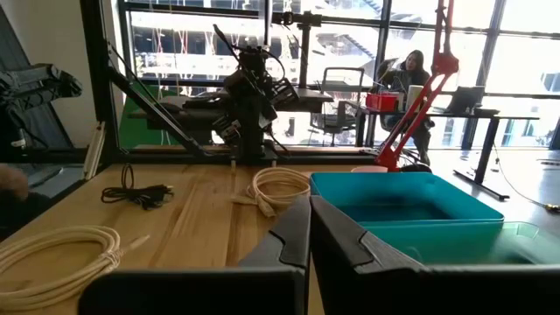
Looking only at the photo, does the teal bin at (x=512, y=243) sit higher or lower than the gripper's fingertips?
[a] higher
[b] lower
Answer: b
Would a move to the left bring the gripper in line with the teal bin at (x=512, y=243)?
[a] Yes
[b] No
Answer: b
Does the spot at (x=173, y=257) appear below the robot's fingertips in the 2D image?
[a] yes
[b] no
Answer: a
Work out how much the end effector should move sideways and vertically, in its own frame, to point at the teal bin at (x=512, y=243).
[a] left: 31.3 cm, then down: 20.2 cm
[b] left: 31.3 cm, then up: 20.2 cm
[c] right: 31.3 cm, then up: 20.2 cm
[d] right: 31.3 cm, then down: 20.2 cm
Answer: d
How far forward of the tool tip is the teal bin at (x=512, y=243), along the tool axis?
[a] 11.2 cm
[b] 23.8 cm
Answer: b
